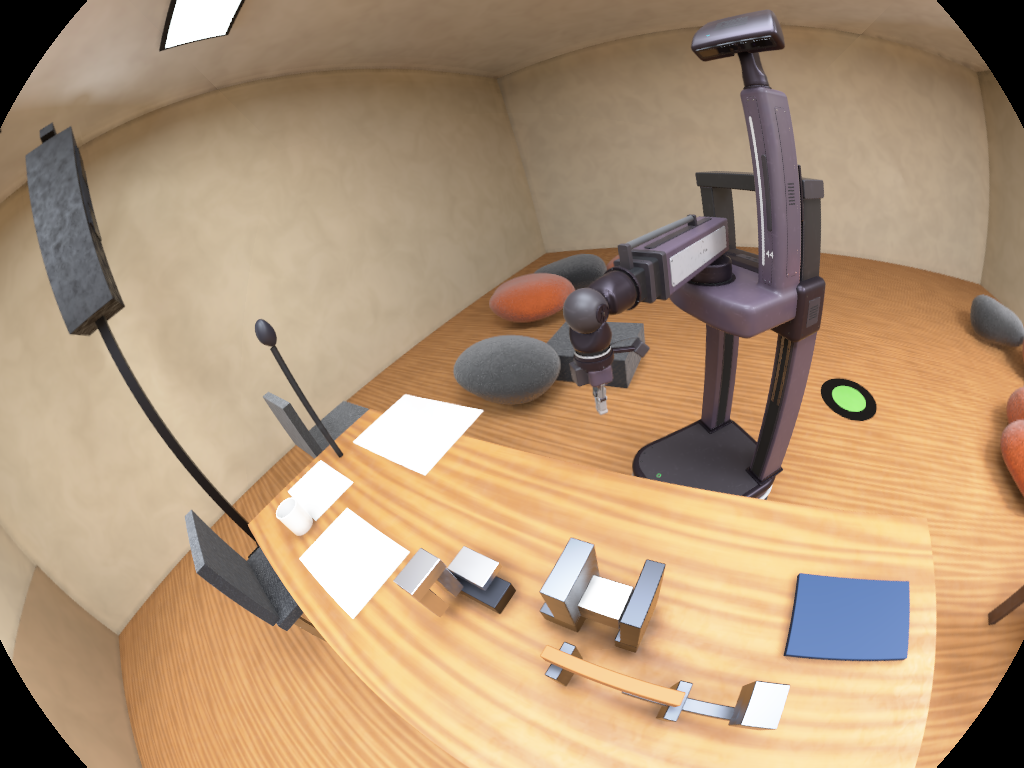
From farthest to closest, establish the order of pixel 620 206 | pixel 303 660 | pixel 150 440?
pixel 620 206, pixel 150 440, pixel 303 660

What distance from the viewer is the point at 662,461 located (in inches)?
51.54

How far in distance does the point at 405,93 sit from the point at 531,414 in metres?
4.08

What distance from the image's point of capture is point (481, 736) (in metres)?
0.35

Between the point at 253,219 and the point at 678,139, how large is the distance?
5.24 meters

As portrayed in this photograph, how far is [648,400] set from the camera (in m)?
2.04

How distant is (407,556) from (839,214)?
596.5 cm

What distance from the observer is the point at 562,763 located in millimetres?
290

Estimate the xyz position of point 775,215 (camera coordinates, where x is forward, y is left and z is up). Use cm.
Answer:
(54.6, -58.7, 37.6)

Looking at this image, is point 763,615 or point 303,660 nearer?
point 763,615

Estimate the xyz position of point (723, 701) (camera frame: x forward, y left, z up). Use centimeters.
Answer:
(29.7, -32.8, -49.3)

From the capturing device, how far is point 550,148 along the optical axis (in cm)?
470.3

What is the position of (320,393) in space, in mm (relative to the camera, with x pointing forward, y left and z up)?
(2939, 1823, -90)

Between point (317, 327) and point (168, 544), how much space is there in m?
2.48

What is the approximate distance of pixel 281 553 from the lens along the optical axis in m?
0.78

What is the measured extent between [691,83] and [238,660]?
7.17m

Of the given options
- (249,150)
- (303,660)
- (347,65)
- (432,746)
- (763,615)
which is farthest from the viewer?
(347,65)

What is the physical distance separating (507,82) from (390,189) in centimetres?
328.9

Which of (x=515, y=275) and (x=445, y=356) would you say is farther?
(x=515, y=275)

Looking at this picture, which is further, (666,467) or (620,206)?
(620,206)

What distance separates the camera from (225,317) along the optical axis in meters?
2.09

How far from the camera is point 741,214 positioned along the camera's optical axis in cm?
379.6

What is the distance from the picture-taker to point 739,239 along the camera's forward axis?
403.1 cm
